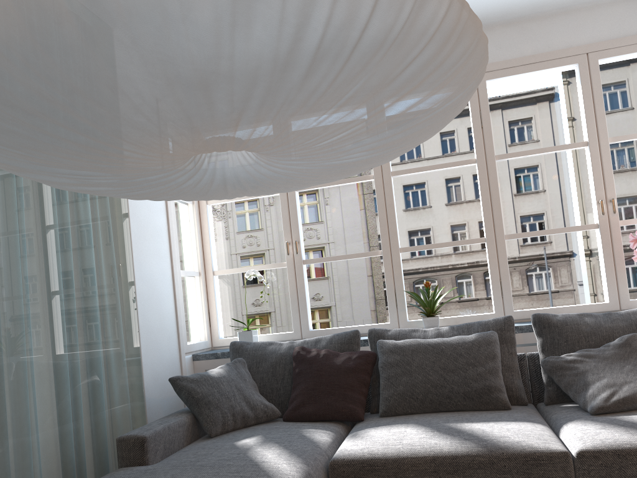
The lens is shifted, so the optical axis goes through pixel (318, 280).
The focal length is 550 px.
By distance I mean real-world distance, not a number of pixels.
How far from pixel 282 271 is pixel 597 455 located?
61.4m

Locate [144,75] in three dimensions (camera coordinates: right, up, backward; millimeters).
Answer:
(-318, 373, -1003)

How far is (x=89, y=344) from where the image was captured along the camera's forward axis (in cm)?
270

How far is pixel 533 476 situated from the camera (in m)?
2.10

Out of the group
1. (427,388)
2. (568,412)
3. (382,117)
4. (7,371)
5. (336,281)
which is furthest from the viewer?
(336,281)

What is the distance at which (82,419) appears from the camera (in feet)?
8.49

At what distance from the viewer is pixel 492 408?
2739 millimetres

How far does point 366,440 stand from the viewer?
2452mm

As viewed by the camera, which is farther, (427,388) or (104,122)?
(427,388)

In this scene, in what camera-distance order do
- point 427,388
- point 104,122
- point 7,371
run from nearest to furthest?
point 104,122 < point 7,371 < point 427,388

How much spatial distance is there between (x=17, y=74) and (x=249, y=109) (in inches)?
16.9

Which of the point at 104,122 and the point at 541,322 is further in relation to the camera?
the point at 541,322

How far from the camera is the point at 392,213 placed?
3769mm

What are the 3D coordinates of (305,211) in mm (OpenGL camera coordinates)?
(-1517, 7759, -62376)

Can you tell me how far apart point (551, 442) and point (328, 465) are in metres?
0.91

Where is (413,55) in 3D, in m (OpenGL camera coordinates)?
(0.19, 0.46, -1.12)

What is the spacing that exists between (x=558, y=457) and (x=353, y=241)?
193ft

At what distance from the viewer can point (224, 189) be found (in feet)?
5.85

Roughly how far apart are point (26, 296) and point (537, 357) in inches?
101

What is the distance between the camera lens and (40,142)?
4.07 feet

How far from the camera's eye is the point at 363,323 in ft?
196

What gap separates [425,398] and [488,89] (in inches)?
1043

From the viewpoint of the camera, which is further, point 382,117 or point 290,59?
point 382,117
